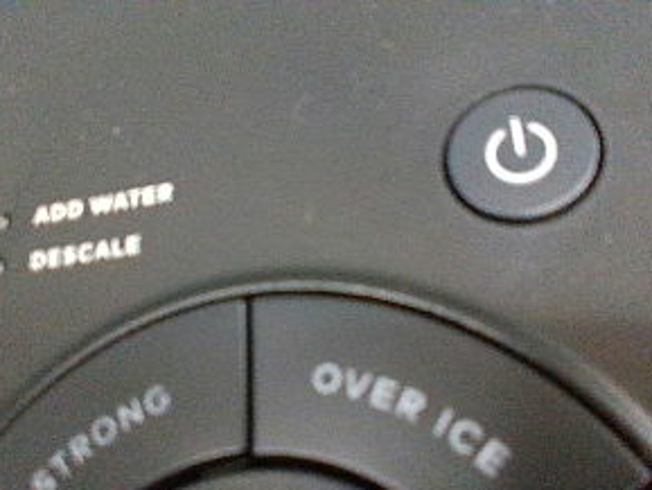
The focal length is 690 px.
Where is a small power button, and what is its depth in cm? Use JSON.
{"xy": [524, 150], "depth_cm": 5.6}
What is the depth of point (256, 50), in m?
0.067
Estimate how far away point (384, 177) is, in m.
0.059
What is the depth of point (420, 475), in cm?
4.9
